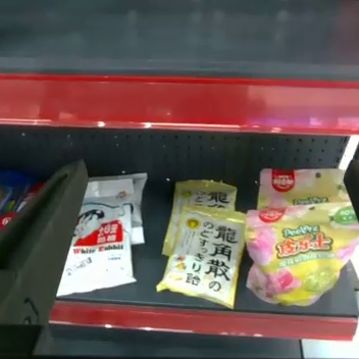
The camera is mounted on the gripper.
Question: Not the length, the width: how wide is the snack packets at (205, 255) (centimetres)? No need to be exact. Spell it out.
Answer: thirteen centimetres

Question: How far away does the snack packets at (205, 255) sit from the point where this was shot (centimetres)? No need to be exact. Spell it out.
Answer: sixty-one centimetres

